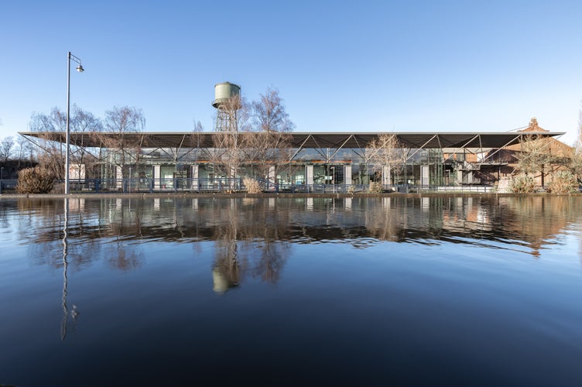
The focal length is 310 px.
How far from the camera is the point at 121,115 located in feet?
101

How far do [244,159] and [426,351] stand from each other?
2825 cm

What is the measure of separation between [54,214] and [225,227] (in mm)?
7803

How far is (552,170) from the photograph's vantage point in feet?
119

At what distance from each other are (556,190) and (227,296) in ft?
118

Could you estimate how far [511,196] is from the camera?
26875mm

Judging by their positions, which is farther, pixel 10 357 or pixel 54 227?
pixel 54 227

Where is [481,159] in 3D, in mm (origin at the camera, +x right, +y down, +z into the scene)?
(25166, -4543, 40844)

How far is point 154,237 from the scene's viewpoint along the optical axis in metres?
6.97

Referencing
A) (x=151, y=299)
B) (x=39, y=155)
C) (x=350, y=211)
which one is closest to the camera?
(x=151, y=299)

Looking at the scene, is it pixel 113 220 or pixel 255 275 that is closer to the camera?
pixel 255 275

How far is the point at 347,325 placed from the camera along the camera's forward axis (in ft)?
8.97

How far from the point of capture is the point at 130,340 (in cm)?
246

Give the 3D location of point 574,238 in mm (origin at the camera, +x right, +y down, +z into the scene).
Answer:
(6262, 1000, 6836)

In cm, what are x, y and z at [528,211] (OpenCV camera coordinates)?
(1032, 79, 1343)

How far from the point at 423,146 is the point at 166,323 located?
42.7 metres

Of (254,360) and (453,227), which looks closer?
(254,360)

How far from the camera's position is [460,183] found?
40812 mm

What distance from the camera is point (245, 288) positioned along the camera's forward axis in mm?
3643

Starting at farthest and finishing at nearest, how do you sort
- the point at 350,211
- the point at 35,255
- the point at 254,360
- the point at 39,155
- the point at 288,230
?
the point at 39,155 → the point at 350,211 → the point at 288,230 → the point at 35,255 → the point at 254,360

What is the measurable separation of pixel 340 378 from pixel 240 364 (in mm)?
689

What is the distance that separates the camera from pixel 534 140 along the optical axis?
36.9 metres

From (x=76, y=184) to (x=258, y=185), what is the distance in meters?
18.6
